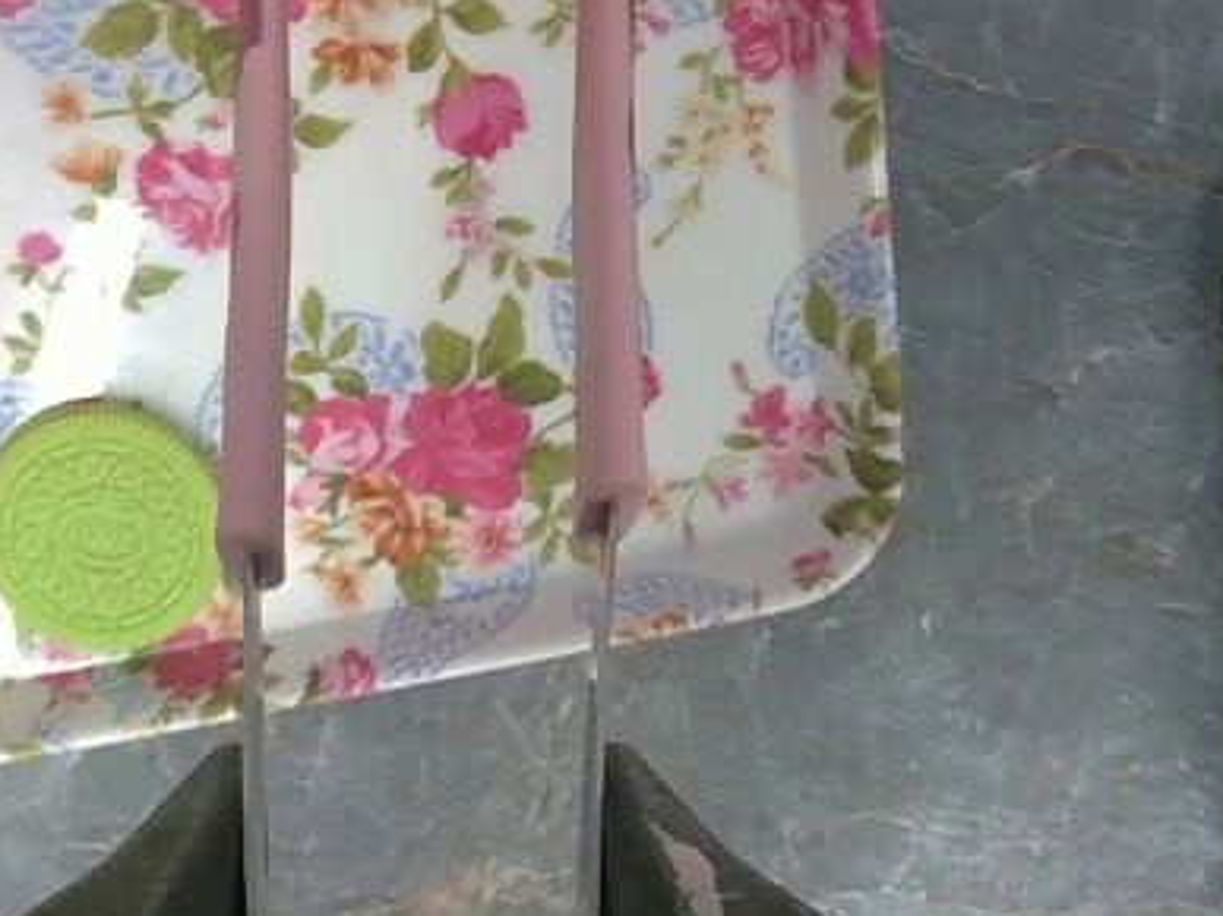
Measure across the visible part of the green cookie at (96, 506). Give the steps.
True span ≈ 4.4 cm
Edges: (96, 402), (96, 649)
Span in the image = 649 - 402 = 247 px
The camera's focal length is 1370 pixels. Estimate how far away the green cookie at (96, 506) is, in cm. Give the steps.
Depth = focal length × true span / span in the image = 1370 × 4.4 / 247 = 24.4 cm
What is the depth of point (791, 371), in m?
0.25
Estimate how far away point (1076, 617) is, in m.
0.28
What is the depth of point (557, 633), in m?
0.25
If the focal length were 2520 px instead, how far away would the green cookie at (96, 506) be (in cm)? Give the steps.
Depth = focal length × true span / span in the image = 2520 × 4.4 / 247 = 44.9 cm
